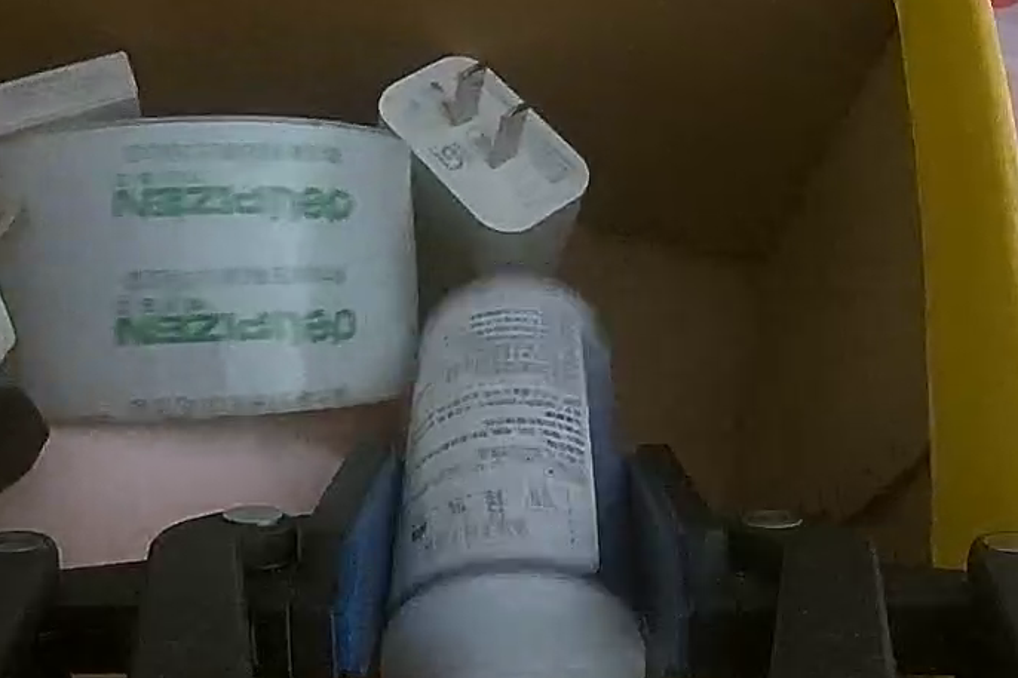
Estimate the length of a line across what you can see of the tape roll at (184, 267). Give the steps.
Physical span ≈ 4.5 cm
Edge pixels: (189, 121), (207, 415)
Apparent span = sqrt((207 - 189)^2 + (415 - 121)^2) = 295 px
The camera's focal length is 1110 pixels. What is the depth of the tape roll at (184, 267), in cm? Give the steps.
Depth = focal length * physical span / apparent span = 1110 * 4.5 / 295 = 16.9 cm
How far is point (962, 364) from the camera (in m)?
0.14
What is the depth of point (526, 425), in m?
0.13
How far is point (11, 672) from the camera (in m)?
0.07
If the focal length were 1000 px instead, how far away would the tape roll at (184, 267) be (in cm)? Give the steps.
Depth = focal length * physical span / apparent span = 1000 * 4.5 / 295 = 15.3 cm
